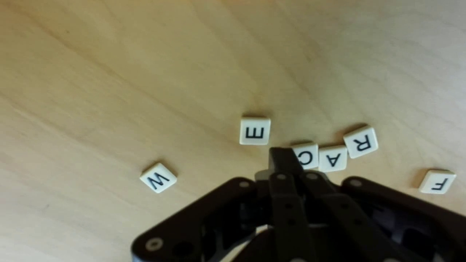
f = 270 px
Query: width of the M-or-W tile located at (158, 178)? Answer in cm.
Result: About 1.9 centimetres
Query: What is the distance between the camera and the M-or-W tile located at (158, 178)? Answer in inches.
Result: About 7.2 inches
